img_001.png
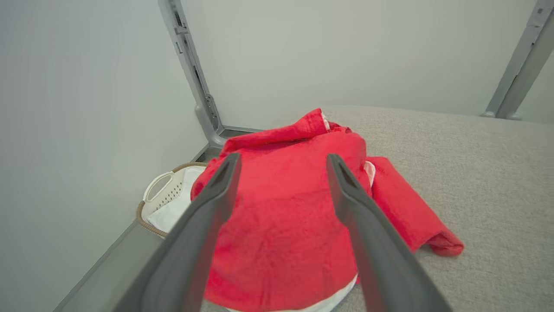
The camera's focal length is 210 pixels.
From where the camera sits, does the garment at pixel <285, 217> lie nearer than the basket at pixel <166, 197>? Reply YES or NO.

YES.

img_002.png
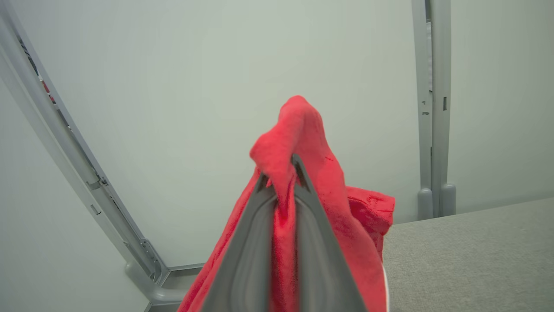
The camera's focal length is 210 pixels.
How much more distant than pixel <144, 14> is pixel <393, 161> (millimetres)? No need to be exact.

~103 millimeters.

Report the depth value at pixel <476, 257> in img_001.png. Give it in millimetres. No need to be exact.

~185 millimeters.

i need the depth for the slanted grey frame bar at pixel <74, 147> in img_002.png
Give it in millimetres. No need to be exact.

~556 millimeters.

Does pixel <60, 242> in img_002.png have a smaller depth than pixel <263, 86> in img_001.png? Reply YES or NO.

YES.

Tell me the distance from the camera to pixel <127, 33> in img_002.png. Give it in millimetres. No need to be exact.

~503 millimeters.

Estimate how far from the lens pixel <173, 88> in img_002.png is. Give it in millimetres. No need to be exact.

~551 millimeters.

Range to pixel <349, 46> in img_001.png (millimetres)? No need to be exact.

~613 millimeters.

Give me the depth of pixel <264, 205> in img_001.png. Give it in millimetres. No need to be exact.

~179 millimeters.

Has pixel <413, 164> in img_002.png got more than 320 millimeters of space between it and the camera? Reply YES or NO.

YES.

